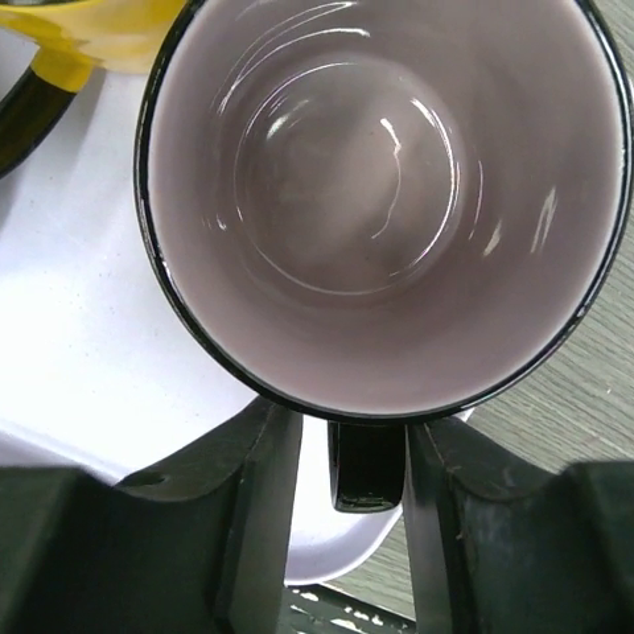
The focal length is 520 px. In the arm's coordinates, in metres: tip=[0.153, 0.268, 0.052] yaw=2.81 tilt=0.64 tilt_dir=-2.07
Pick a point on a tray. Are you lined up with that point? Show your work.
Tray: at (60, 332)
Where the gripper would land if it went straight down: (347, 385)
Offset right in the image ~ -0.094 m
Offset up in the image ~ 0.009 m
Image right, in the arm's axes = (cos(yaw), sin(yaw)) = (cos(2.81), sin(2.81)) = (-0.946, 0.326)
Image up, in the arm's axes = (-sin(yaw), cos(yaw)) = (-0.326, -0.946)
Move = offset right * image right + offset up * image up = -0.094 * (-0.946, 0.326) + 0.009 * (-0.326, -0.946) = (0.086, -0.039) m
Goal = tip + move = (0.153, 0.268) + (0.086, -0.039) = (0.239, 0.229) m
Length of the move = sqrt(0.086**2 + (-0.039)**2) = 0.094 m
Lined up (within 0.02 m)? 0.094 >= 0.02, so no
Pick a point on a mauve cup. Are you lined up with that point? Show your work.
Mauve cup: at (388, 198)
Where the gripper would land if it went straight down: (347, 385)
Offset right in the image ~ 0.015 m
Offset up in the image ~ 0.052 m
Image right, in the arm's axes = (cos(yaw), sin(yaw)) = (cos(2.81), sin(2.81)) = (-0.946, 0.326)
Image up, in the arm's axes = (-sin(yaw), cos(yaw)) = (-0.326, -0.946)
Move = offset right * image right + offset up * image up = 0.015 * (-0.946, 0.326) + 0.052 * (-0.326, -0.946) = (-0.031, -0.044) m
Goal = tip + move = (0.153, 0.268) + (-0.031, -0.044) = (0.122, 0.224) m
Length of the move = sqrt((-0.031)**2 + (-0.044)**2) = 0.054 m
Lined up (within 0.02 m)? 0.054 >= 0.02, so no
